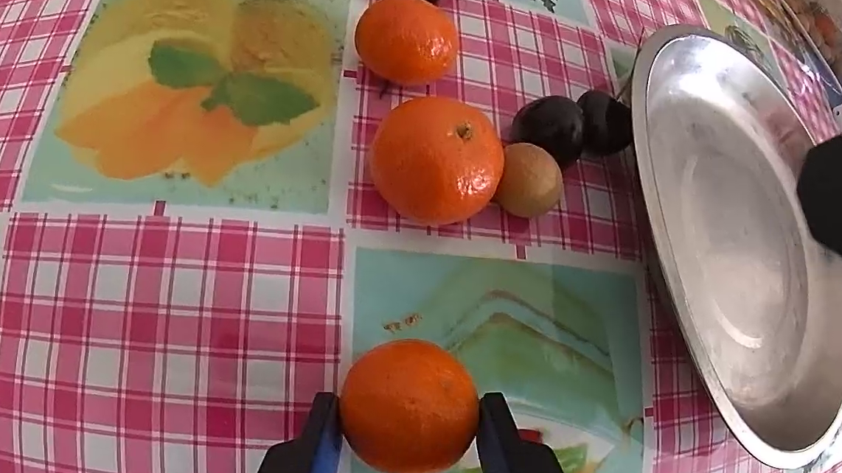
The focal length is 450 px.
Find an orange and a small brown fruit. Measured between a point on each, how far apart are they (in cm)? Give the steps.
Orange: at (408, 397), depth ≈ 10.5 cm
Small brown fruit: at (527, 191), depth ≈ 13.9 cm
Offset in the image plane ≈ 6.9 cm
Depth offset = 13.9 - 10.5 = 3.4 cm
Straight-line distance = √(offset in the image plane² + depth offset²) = √(6.9² + 3.4²) = 7.7 cm
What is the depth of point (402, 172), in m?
0.122
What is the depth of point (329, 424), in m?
0.105
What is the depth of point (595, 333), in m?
0.158
